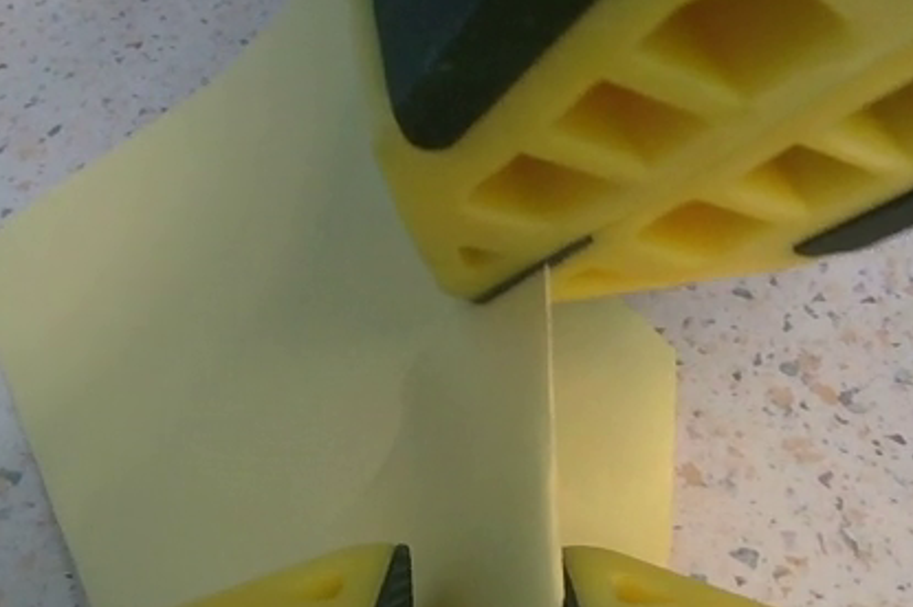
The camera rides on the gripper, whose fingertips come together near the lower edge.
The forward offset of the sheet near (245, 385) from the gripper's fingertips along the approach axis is 46 millimetres.
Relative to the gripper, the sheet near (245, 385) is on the left.
